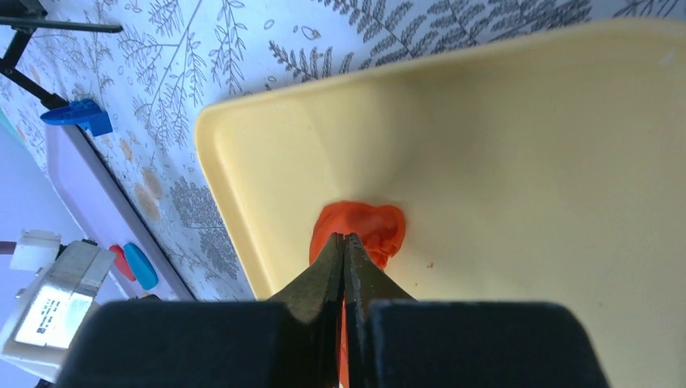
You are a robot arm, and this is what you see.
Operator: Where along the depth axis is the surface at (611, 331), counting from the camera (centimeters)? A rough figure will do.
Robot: That's 11 cm.
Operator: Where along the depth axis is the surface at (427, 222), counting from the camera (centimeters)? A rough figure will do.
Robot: Around 14 cm.
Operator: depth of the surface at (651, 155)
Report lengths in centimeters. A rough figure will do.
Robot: Depth: 9 cm.
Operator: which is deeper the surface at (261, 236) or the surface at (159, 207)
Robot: The surface at (159, 207) is more distant.
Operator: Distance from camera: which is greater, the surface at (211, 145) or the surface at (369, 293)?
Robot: It would be the surface at (211, 145).
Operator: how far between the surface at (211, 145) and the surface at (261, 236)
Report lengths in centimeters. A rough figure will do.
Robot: They're about 6 cm apart.
